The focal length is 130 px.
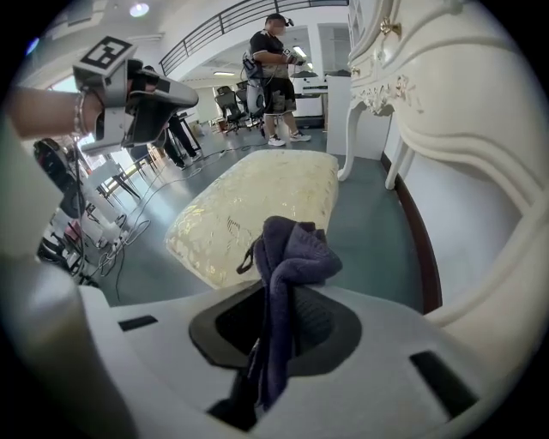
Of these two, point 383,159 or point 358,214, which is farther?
point 383,159

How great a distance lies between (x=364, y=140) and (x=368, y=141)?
3.7 centimetres

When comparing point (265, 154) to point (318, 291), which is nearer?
point (318, 291)

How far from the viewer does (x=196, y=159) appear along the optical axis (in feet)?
6.172

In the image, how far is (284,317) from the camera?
3.27 inches

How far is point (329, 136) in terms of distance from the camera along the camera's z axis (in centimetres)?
112.7

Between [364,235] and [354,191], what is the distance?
362mm

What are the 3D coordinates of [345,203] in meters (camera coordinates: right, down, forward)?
(0.431, -0.065, 0.745)

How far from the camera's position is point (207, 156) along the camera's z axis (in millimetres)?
1869

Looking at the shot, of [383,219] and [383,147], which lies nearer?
[383,219]

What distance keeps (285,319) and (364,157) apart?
153.7 centimetres

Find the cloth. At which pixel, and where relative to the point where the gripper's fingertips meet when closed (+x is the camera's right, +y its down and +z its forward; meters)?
[293, 251], offset (0.022, -0.022, -0.003)

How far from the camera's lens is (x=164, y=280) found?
534 millimetres

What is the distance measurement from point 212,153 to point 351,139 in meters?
2.046

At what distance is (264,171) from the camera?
0.249 m

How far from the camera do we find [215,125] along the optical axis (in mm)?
4916

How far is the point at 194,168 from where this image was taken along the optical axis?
5.210ft

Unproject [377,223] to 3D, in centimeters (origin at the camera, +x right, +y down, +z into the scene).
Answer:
(56.9, 5.2, 61.0)
